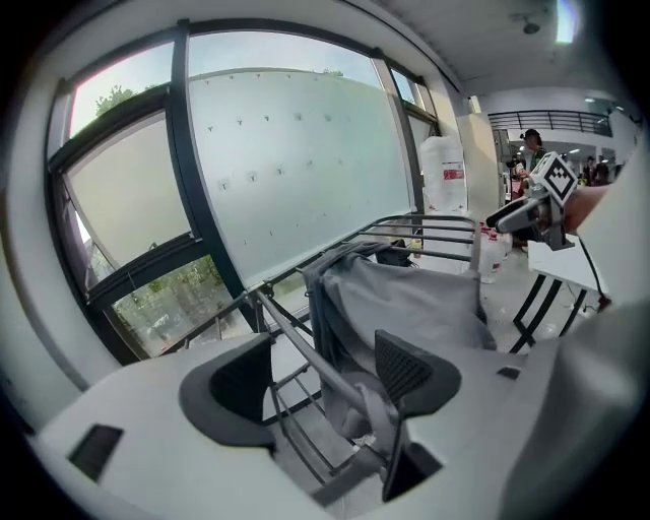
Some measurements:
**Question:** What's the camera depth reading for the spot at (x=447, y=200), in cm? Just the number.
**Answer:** 75.0

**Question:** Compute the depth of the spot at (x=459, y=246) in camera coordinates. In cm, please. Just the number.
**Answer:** 75.2

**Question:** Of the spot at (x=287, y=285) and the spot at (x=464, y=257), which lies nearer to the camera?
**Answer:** spot at (x=464, y=257)

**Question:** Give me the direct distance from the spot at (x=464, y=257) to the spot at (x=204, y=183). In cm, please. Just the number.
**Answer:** 96.3

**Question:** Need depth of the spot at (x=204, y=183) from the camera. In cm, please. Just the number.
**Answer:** 54.9

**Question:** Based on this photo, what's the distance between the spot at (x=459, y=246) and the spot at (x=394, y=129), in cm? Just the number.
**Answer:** 118.0

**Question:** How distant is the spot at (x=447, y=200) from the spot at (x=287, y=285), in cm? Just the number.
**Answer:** 113.6

